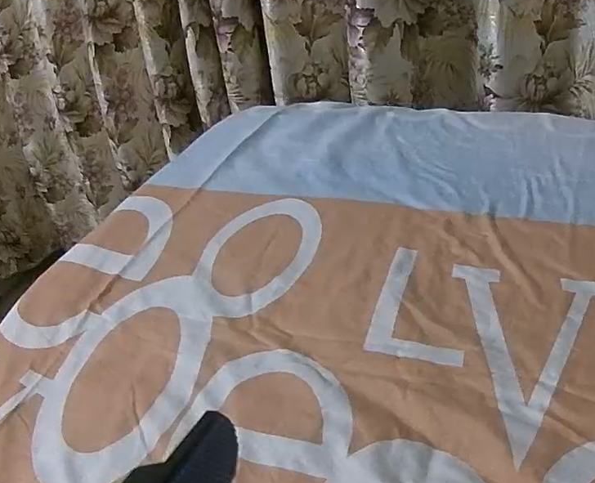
Operator: Check whether the distance from the camera to the surface at 350,19 exceeds 50 centimeters.
Robot: yep
Operator: Estimate how far the surface at 350,19 lies from the surface at 316,121 in the physical scene. Use cm.
Robot: about 23.9 centimeters
Operator: Tell me the distance between the camera and the surface at 316,121. Use cm.
Robot: about 61.9 centimeters
Operator: Camera-to-surface at 113,436 range (cm)?
Robot: about 28.6 centimeters
Operator: Judging by depth only, is the surface at 258,306 nearer to the viewer than the surface at 490,449?
Robot: nope
Operator: Is it the case that the surface at 582,361 is closer to the camera than the surface at 262,2?
Robot: yep
